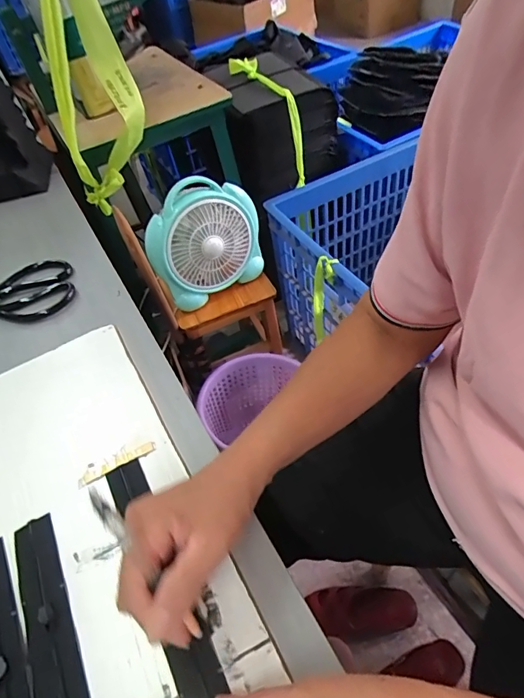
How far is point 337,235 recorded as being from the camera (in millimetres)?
1255

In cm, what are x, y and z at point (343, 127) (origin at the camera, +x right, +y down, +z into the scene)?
(22.6, -61.4, 124.1)

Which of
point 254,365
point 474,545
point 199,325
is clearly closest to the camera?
point 474,545

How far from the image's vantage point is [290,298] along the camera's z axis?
1270 millimetres

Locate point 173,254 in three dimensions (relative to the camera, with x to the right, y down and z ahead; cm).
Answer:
(-17.2, -18.5, 87.0)

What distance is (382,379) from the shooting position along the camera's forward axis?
0.410 metres

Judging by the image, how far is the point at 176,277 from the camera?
3.000 feet

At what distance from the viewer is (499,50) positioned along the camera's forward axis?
212 mm

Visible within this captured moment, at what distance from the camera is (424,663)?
85.3 cm

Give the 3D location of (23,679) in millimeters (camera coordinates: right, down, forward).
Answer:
(-161, 223, 302)

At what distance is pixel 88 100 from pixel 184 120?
0.188 meters

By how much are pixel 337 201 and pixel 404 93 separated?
37.9 cm

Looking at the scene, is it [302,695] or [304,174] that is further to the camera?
[304,174]

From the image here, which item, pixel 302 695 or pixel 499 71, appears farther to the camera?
pixel 302 695

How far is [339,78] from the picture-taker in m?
1.579

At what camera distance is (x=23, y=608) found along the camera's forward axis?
330mm

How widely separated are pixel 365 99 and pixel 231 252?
788 mm

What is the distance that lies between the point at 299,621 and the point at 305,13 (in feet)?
9.034

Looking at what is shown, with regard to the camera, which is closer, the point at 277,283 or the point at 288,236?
the point at 288,236

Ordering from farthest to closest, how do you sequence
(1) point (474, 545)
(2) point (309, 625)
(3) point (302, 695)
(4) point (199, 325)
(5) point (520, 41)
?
(4) point (199, 325), (1) point (474, 545), (2) point (309, 625), (3) point (302, 695), (5) point (520, 41)

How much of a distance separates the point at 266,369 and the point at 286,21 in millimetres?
2018

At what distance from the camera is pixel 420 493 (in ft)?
1.611

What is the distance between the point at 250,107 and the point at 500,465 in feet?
3.342
